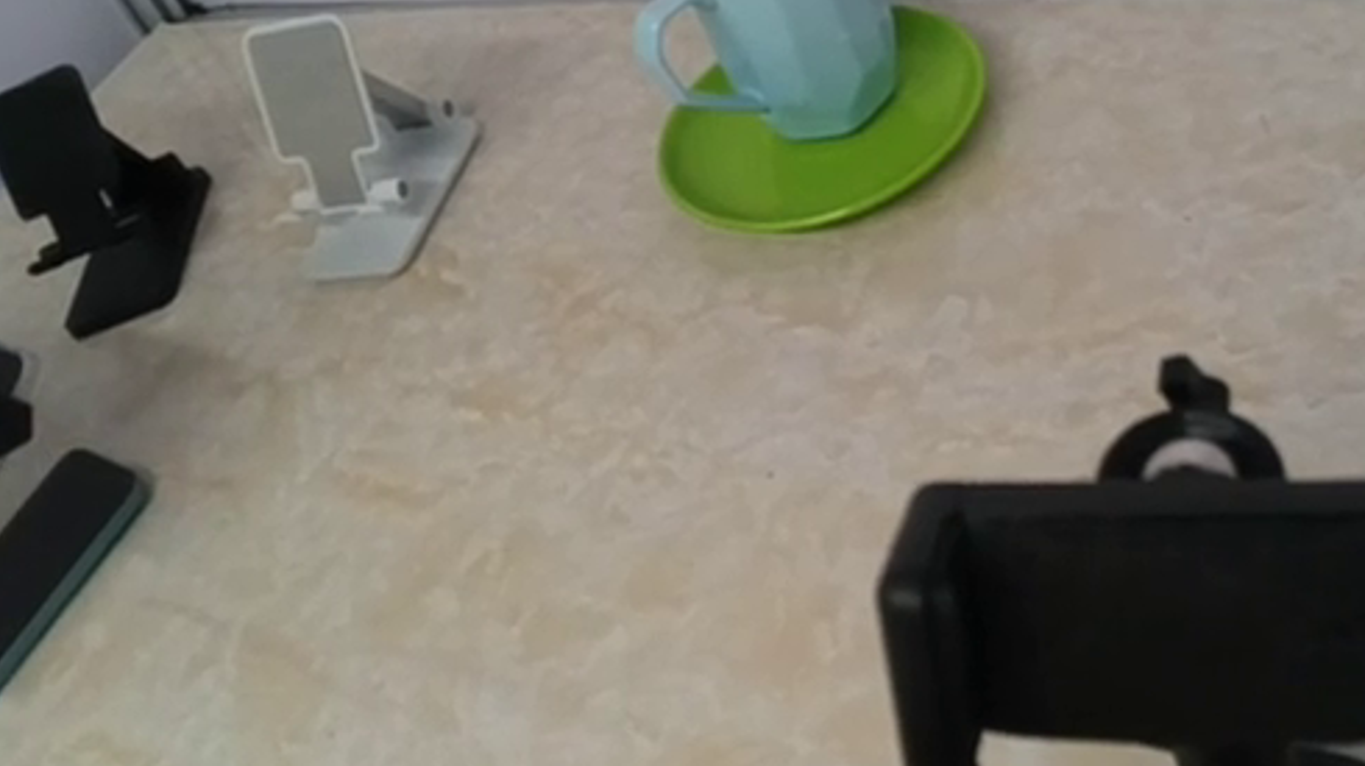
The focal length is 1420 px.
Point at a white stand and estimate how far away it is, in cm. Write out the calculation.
Position in the image: (380, 154)
Edges: (342, 23), (409, 262)
Apparent size = sqrt((409 - 342)**2 + (262 - 23)**2) = 248 px
Real size ~ 11.7 cm
Distance = focal length * real size / apparent size = 1420 * 11.7 / 248 = 67.0 cm
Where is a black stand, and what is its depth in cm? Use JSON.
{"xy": [121, 210], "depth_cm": 69.9}
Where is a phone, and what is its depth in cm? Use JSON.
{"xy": [57, 538], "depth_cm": 57.9}
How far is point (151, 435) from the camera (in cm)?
62.7
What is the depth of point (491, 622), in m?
0.49
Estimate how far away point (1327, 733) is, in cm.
17.0
